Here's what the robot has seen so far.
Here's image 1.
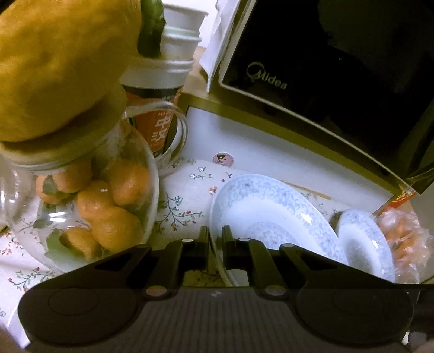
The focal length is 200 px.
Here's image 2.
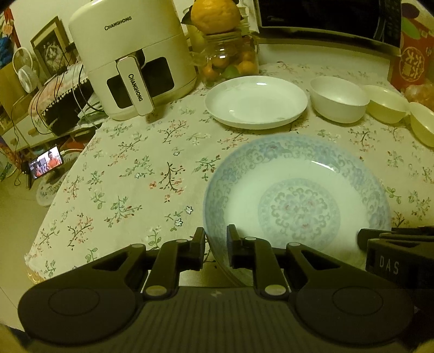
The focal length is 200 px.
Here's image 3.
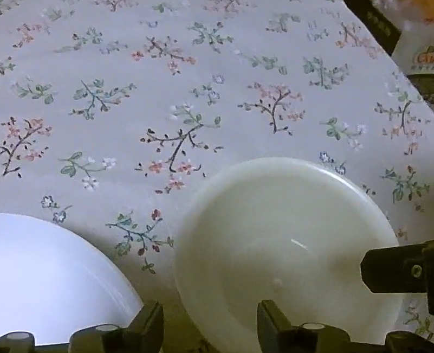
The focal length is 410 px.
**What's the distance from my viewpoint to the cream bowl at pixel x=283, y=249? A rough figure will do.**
~20 cm.

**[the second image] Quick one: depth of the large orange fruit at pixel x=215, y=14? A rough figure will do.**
~27 cm.

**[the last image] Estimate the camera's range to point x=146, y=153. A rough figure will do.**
~28 cm.

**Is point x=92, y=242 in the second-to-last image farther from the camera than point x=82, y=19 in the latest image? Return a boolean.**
False

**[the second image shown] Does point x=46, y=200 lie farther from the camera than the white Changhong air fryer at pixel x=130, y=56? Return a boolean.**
True

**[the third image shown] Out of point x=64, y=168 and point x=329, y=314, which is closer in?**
Point x=329, y=314.

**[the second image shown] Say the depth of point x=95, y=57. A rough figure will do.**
~28 cm.

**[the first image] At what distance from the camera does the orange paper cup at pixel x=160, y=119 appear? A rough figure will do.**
~18 cm.

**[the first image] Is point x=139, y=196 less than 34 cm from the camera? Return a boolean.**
True

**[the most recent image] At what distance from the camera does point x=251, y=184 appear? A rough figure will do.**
~19 cm.

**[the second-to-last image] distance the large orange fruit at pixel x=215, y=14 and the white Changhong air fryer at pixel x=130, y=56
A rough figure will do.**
~17 cm.

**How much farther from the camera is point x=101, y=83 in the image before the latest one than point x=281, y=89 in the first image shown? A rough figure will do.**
17 cm.

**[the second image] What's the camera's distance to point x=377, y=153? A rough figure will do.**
~23 cm.

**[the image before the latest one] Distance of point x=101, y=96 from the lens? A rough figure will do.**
~36 cm.

